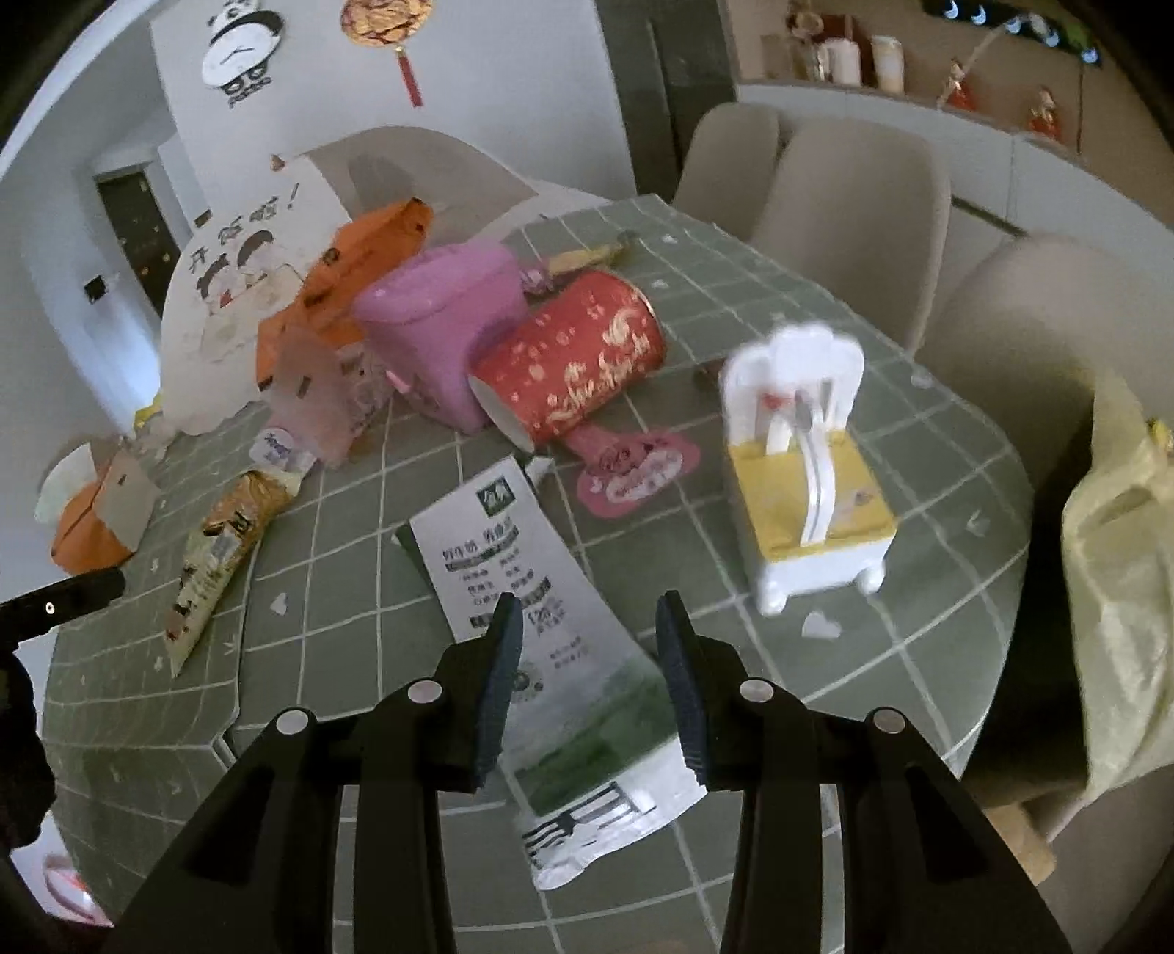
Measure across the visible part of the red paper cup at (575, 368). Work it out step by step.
True span ≈ 5.5 cm
Edge pixels: (535, 312), (601, 405)
Span in pixels = √((601 - 535)² + (405 - 312)²) = 114 px
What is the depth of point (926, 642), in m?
0.130
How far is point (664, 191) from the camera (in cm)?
157.0
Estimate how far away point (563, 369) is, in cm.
19.8
